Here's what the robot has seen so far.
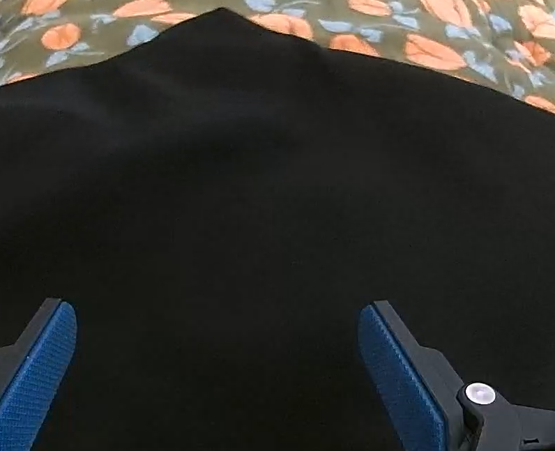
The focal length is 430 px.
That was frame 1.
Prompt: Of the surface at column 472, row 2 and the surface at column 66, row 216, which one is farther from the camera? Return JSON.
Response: {"value": "surface at column 472, row 2"}

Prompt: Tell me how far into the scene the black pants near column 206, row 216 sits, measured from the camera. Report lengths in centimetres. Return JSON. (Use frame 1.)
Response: {"value_cm": 16.0}

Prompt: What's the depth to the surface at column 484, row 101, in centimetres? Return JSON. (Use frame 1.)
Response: {"value_cm": 21.0}

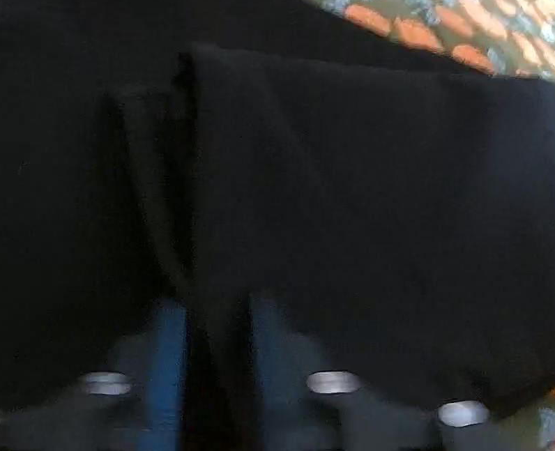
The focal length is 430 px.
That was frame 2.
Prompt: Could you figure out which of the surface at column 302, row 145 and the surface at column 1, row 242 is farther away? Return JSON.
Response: {"value": "surface at column 302, row 145"}

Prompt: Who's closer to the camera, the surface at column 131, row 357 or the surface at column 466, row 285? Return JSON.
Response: {"value": "surface at column 131, row 357"}

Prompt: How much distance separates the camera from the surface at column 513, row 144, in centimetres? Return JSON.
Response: {"value_cm": 18.6}

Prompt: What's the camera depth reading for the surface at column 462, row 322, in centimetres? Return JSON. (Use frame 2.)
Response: {"value_cm": 15.4}

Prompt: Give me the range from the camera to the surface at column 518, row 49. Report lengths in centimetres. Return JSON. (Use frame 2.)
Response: {"value_cm": 29.7}

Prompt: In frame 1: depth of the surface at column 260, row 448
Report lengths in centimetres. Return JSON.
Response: {"value_cm": 12.4}

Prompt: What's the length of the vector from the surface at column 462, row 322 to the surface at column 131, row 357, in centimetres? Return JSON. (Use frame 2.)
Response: {"value_cm": 12.4}

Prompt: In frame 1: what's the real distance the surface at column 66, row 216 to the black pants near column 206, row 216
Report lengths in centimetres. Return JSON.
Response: {"value_cm": 5.5}

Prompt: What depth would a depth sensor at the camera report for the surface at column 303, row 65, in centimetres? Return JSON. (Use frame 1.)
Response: {"value_cm": 20.6}

